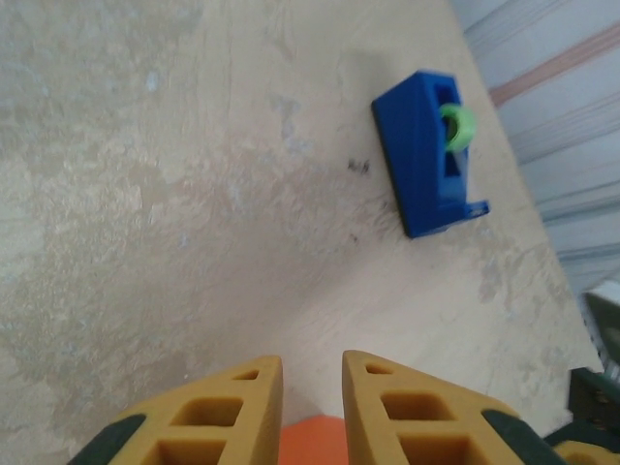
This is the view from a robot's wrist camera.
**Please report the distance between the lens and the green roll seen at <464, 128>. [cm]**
Roughly 34.9 centimeters.

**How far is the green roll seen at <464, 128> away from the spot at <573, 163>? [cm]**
Roughly 35.5 centimeters.

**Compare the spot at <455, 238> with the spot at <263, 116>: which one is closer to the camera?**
The spot at <263, 116>.

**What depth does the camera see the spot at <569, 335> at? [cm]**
Roughly 53.8 centimeters.

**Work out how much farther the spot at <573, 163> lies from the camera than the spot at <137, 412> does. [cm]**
Roughly 51.6 centimeters.

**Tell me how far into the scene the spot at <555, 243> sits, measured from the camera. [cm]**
Roughly 64.2 centimeters.

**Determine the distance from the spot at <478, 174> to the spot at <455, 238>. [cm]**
Roughly 11.3 centimeters.

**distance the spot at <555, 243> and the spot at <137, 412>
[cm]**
Roughly 73.6 centimeters.

